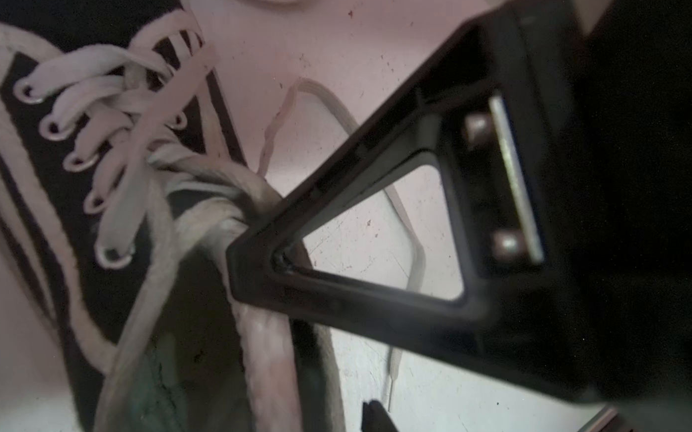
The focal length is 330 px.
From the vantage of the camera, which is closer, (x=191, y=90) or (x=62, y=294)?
(x=62, y=294)

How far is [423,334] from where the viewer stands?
0.070 meters

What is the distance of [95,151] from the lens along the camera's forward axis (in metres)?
0.097

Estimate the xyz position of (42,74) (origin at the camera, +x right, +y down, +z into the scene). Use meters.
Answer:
(-0.100, -0.044, 0.099)

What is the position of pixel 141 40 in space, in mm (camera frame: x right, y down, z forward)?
(-75, -60, 115)

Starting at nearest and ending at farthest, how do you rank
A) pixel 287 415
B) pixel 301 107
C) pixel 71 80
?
pixel 287 415, pixel 71 80, pixel 301 107

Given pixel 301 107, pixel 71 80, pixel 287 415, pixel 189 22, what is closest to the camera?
pixel 287 415

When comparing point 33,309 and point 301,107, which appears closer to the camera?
point 33,309

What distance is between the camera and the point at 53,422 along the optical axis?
0.380 feet

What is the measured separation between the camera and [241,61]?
17.6 centimetres

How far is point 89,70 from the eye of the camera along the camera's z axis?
10.4cm

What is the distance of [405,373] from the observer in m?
0.226

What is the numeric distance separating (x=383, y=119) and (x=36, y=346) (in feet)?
0.497

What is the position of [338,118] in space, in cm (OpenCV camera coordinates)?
(-0.6, -5.7, 21.1)

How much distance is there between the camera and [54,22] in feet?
0.351

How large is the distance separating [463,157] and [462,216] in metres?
0.011

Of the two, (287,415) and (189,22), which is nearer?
(287,415)

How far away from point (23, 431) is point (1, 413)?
0.033 feet

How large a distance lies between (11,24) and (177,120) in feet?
0.208

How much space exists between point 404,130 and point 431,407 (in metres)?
0.221

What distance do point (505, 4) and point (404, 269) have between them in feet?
0.594

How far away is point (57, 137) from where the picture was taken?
0.096m

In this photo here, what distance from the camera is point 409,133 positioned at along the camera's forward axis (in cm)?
7.6
